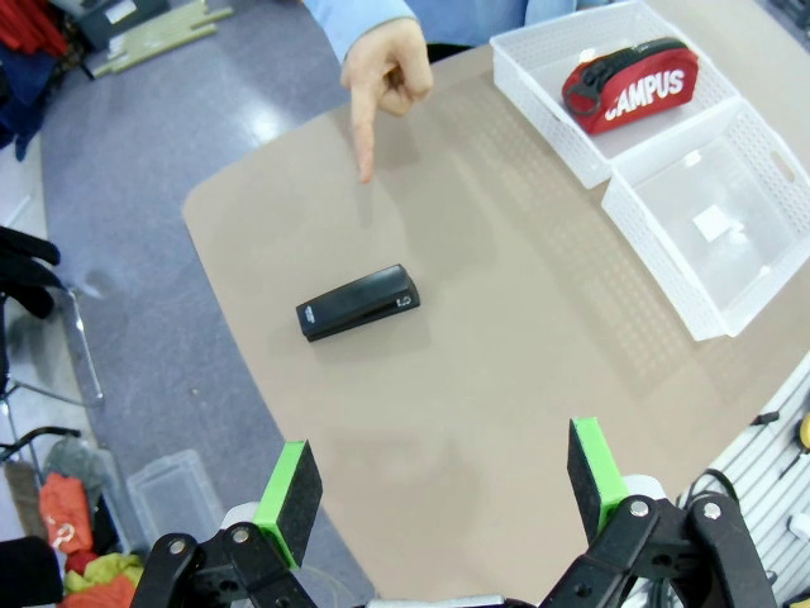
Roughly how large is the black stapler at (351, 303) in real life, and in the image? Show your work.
Real size ≈ 11.4 cm
Edge pixels: (299, 321), (413, 283)
Size in the image = √((413 − 299)² + (321 − 283)²) = 120 px
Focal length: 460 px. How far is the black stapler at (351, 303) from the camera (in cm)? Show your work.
Distance = focal length × real size / size in the image = 460 × 11.4 / 120 = 43.7 cm
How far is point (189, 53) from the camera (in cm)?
183.4
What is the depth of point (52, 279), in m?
1.340
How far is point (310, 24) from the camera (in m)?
1.833
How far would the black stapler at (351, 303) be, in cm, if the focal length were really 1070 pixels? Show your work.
Distance = focal length × real size / size in the image = 1070 × 11.4 / 120 = 101.7 cm
